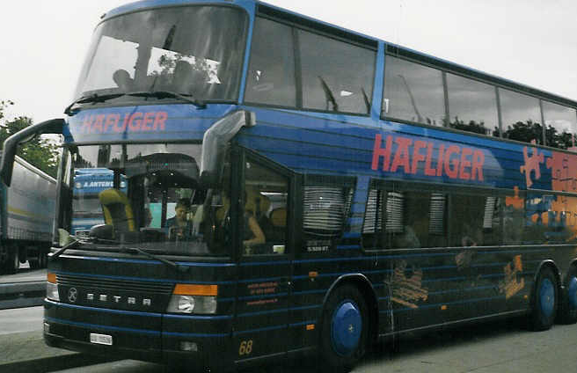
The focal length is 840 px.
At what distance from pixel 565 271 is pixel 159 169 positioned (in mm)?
8607

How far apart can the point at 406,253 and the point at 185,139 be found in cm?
361

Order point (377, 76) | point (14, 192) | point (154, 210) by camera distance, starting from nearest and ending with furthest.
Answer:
point (154, 210) → point (377, 76) → point (14, 192)

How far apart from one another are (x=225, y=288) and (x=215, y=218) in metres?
0.62

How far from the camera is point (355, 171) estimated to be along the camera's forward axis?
914 cm

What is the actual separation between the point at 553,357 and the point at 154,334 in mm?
5283

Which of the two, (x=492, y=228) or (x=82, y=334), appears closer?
(x=82, y=334)

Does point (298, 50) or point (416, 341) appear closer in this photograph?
point (298, 50)

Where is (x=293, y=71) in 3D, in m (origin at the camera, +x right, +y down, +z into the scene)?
(0.05, -1.14, 8.37)

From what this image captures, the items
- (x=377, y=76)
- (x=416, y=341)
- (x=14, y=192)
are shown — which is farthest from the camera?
(x=14, y=192)

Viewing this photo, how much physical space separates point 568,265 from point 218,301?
838cm

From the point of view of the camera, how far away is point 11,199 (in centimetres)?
2472

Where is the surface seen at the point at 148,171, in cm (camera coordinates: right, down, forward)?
(-125, -14, 757)

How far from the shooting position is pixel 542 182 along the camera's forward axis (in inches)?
510

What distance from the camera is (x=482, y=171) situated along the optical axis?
11479 mm

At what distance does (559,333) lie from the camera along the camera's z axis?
12.7 m

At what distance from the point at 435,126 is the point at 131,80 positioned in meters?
4.20

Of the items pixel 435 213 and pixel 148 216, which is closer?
pixel 148 216

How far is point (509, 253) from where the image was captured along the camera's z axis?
1214 cm

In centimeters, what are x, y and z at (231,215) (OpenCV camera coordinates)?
(-50, 26, 750)

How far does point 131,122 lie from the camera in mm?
7696

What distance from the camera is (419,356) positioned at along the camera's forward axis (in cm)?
1027

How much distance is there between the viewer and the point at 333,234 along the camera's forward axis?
8.81 meters
